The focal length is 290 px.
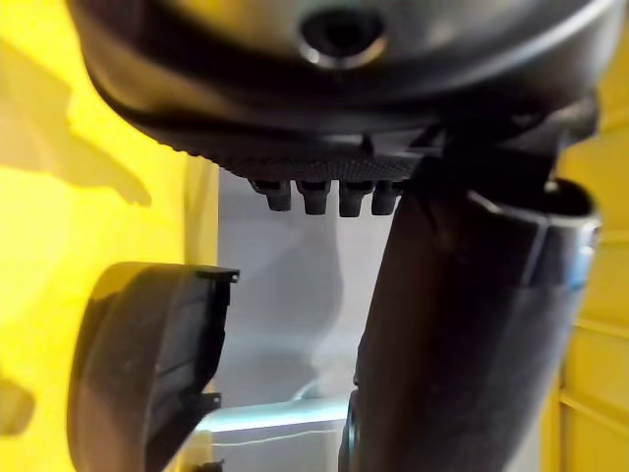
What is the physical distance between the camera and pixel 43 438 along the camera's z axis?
0.412 ft

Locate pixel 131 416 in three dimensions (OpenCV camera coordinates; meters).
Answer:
(-0.104, 0.085, 0.155)

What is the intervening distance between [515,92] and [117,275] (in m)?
0.221

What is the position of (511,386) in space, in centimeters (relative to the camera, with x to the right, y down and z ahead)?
(3.1, 2.2, 4.9)

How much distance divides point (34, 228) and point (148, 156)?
143 mm

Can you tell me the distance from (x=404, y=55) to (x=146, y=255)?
25.4cm

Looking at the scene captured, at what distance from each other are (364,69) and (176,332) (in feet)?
0.742

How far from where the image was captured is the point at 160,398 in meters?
0.188

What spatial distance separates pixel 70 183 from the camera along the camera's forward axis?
0.149 m

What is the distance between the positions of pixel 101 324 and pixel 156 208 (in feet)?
0.410

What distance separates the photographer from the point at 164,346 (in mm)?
168

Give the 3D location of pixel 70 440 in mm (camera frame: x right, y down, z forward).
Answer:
(-129, 92, 144)

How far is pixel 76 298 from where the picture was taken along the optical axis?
153mm

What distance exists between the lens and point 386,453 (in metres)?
0.065

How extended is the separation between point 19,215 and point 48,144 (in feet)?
0.127

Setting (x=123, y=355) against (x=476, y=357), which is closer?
(x=476, y=357)

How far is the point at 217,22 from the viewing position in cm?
3.8

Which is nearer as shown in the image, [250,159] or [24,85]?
[250,159]

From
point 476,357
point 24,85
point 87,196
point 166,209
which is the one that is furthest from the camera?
point 166,209

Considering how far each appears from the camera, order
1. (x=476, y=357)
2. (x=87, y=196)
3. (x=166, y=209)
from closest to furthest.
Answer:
1. (x=476, y=357)
2. (x=87, y=196)
3. (x=166, y=209)

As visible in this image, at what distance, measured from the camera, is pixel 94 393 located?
152mm

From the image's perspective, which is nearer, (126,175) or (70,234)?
(70,234)

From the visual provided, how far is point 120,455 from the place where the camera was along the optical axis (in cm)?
15.5
